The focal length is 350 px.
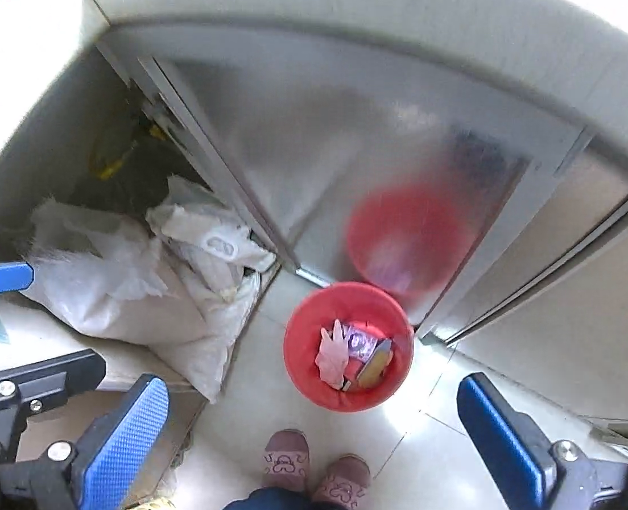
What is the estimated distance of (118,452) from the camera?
0.07 metres

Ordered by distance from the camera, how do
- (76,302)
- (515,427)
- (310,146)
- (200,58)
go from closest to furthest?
1. (515,427)
2. (200,58)
3. (310,146)
4. (76,302)

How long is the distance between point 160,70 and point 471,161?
229 millimetres

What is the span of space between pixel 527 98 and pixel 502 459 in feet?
0.36

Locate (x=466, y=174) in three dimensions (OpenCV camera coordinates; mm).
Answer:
(79, -43, 165)

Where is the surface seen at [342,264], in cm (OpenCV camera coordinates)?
(4.5, 1.5, 55.4)

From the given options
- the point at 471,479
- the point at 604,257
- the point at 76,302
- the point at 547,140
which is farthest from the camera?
the point at 471,479

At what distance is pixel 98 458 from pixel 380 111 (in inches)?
6.82

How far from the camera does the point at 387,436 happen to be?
70.4 centimetres

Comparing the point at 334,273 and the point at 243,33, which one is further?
the point at 334,273

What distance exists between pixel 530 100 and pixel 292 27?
0.10m

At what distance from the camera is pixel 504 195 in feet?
0.52

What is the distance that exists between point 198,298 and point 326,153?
513 millimetres

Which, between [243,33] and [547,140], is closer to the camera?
[547,140]

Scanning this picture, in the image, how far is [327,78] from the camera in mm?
151

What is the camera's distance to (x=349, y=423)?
0.73 metres

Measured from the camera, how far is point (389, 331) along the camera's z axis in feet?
2.16

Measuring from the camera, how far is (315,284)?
842mm

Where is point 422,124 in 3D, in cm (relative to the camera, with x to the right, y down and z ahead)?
(5.0, -6.1, 14.8)

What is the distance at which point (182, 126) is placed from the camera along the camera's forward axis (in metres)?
0.34

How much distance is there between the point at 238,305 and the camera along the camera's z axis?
2.260 ft

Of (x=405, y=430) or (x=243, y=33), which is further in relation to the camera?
(x=405, y=430)

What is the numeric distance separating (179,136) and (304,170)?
181 mm
